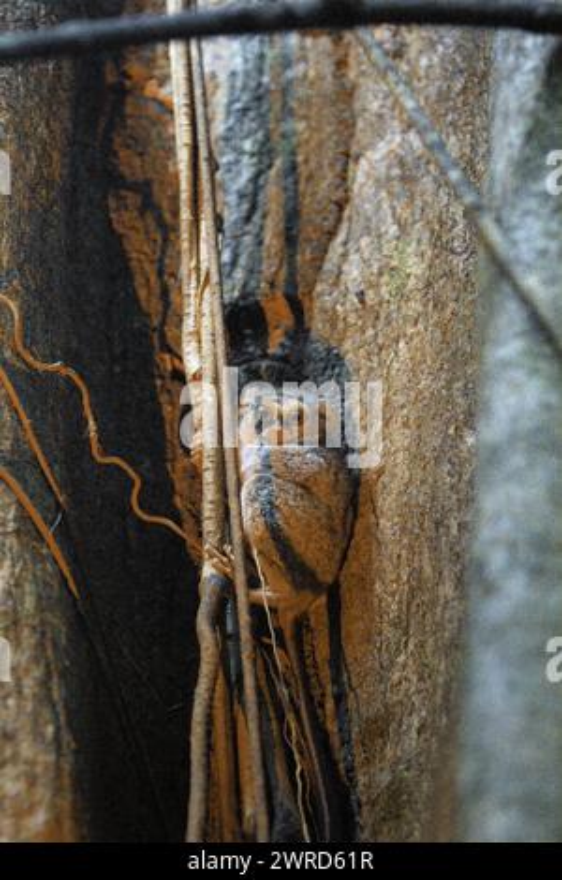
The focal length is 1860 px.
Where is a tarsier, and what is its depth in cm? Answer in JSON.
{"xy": [291, 562], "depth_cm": 92.3}
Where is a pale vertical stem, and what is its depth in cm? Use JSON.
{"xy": [233, 459], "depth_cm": 91.9}
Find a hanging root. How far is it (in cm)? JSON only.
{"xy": [205, 699], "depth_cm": 85.9}
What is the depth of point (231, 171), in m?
1.106
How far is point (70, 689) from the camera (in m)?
0.835
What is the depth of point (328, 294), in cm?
104.2
